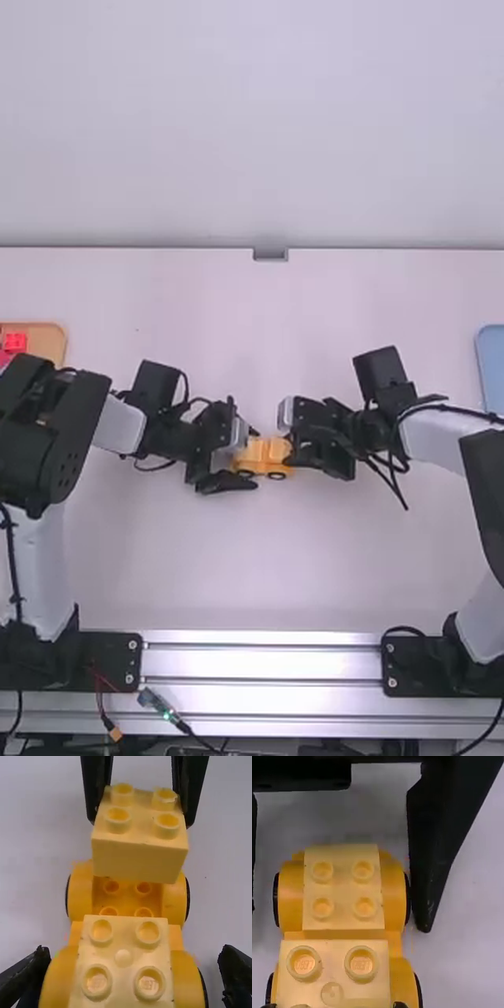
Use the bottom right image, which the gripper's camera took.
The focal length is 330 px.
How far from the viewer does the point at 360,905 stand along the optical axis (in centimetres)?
12.7

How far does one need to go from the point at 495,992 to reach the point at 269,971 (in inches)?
4.20

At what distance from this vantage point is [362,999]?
8.7cm

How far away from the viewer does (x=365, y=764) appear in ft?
0.710

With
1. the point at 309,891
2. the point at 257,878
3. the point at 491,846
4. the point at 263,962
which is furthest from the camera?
the point at 491,846

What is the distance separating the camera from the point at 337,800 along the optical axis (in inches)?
7.88

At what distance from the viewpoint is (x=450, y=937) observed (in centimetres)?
16.7

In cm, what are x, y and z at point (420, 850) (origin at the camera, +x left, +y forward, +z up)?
(-1.8, 14.4, 1.3)

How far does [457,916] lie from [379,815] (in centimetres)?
7.4

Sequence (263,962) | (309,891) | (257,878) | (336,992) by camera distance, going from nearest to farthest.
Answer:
(336,992) < (309,891) < (263,962) < (257,878)

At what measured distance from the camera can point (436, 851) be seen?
0.447 feet

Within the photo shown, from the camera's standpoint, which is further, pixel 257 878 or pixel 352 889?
pixel 257 878

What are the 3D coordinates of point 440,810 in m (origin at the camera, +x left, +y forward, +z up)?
(-0.023, 0.130, 0.027)

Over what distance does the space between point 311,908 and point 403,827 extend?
0.093m

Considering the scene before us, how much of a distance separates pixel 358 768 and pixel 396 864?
9.5 centimetres

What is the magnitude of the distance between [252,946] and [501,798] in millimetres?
171

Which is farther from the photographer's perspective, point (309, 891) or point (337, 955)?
point (309, 891)

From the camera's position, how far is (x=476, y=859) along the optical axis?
191mm

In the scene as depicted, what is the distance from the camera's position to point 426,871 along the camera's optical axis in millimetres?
143

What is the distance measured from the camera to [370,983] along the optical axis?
0.090 m

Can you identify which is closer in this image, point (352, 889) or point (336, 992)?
point (336, 992)

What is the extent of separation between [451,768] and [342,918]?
67mm

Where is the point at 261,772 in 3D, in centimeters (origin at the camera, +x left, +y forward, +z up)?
(5.2, 14.3, 4.9)
